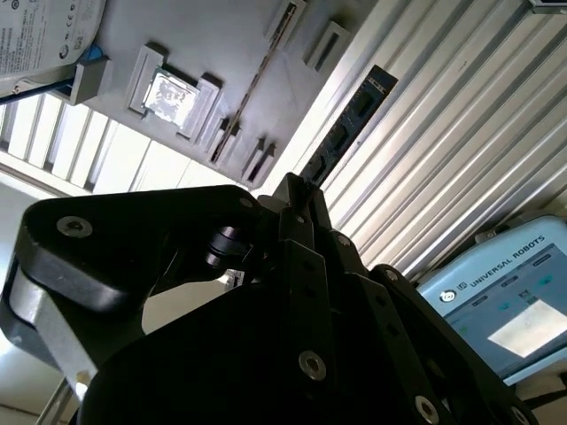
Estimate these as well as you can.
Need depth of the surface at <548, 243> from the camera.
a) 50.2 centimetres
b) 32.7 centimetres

b

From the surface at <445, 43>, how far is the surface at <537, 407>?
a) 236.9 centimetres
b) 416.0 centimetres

a

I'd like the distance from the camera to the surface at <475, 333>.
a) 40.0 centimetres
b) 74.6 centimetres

a

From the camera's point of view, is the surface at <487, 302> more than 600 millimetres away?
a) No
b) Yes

a

